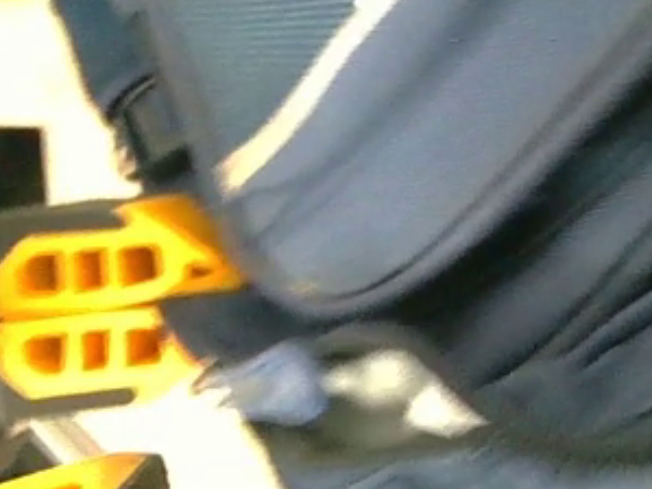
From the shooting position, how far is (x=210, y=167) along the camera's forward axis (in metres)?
0.212

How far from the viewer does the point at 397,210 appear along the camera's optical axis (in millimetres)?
162

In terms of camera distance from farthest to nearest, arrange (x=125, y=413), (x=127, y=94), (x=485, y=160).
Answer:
(x=125, y=413), (x=127, y=94), (x=485, y=160)

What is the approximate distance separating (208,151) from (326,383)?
8.0 centimetres

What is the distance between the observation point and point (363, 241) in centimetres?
16.9

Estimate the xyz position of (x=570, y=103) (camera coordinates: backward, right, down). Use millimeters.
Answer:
(-136, 40, -23)

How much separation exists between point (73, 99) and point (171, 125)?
0.199 meters

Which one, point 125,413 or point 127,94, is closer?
point 127,94

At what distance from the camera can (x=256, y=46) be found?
0.196 meters

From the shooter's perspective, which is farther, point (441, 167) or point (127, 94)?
point (127, 94)

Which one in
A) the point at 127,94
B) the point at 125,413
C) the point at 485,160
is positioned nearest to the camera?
the point at 485,160

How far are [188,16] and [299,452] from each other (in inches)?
4.63

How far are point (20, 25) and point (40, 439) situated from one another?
0.224 m

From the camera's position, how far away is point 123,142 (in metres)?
0.285

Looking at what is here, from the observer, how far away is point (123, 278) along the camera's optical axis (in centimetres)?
22.5

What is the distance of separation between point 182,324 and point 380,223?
3.13 inches

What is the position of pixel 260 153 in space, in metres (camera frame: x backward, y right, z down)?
(-0.190, -0.014, -0.020)

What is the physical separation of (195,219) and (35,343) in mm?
50

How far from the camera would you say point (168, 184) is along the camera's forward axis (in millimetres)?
275

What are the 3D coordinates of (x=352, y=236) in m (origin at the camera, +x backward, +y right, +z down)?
(-0.171, 0.005, -0.002)

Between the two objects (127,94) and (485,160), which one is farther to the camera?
(127,94)

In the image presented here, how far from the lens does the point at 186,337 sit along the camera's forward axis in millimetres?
225

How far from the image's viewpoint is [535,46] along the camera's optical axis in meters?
0.140
